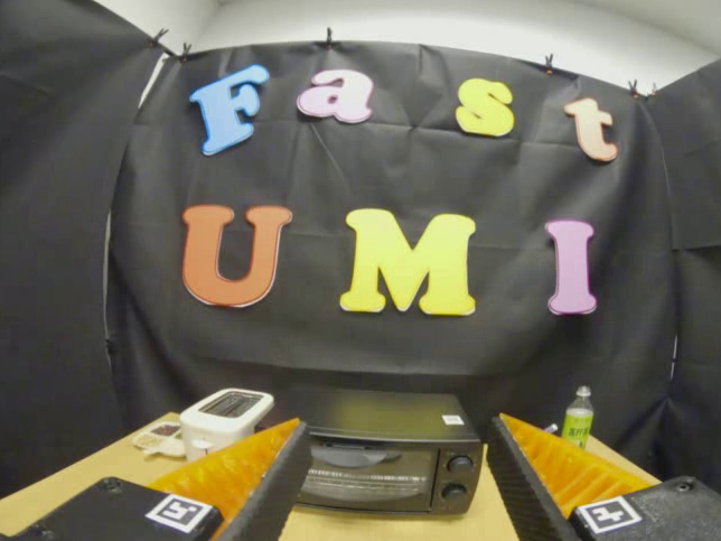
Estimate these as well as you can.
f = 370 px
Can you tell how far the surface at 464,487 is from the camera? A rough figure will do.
roughly 42 centimetres
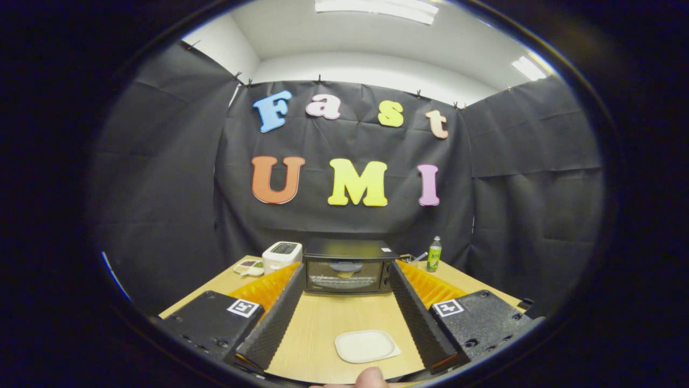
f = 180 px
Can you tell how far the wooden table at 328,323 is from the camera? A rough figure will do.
roughly 39 centimetres
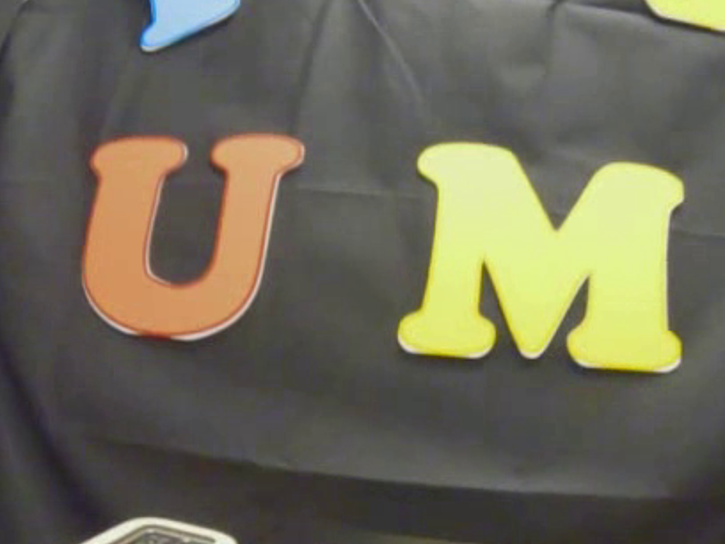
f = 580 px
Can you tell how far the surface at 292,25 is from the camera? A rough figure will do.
roughly 79 centimetres
